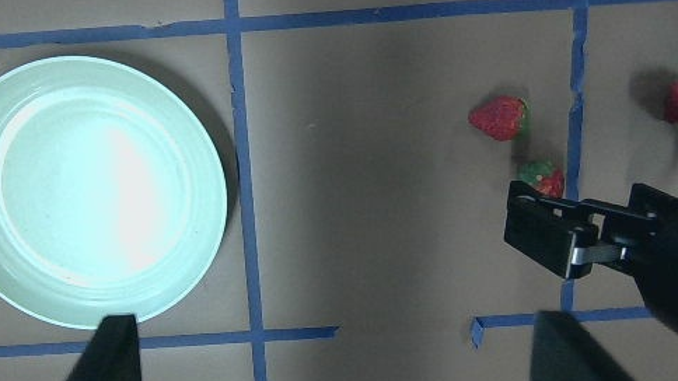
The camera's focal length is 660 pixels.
### If a lid made to fit the strawberry at (502, 118) were put over the pale mint plate at (84, 185), would it be too small?
yes

### True or false: the pale mint plate at (84, 185) is not larger than the strawberry at (502, 118) in real life?
false

